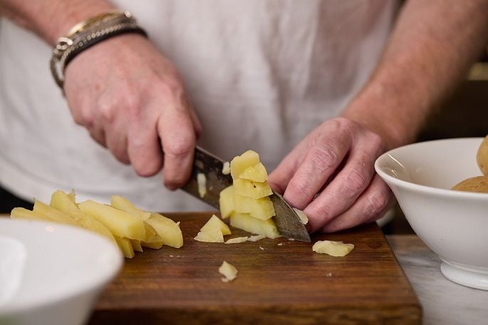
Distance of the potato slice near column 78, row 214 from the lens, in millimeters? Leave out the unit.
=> 872
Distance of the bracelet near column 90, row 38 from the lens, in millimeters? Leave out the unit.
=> 1026
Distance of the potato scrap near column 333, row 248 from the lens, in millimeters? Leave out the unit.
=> 871
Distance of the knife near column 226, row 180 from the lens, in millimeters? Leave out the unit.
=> 972
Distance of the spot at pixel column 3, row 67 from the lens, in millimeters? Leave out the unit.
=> 1209
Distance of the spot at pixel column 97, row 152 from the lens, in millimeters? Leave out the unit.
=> 1163
